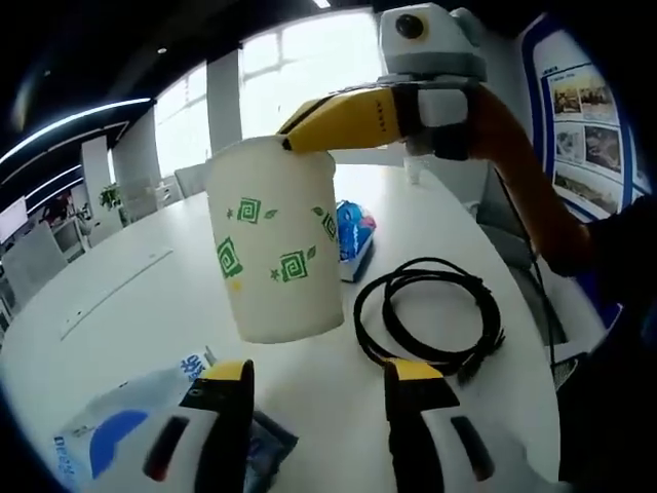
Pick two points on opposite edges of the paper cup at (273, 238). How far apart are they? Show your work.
Real size ~ 5.0 cm
Endpoints: (216, 242), (336, 235)
Size in pixels = sqrt((336 - 216)**2 + (242 - 235)**2) = 120 px
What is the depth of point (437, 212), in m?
0.441
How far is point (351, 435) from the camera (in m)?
0.098
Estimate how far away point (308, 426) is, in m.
0.105
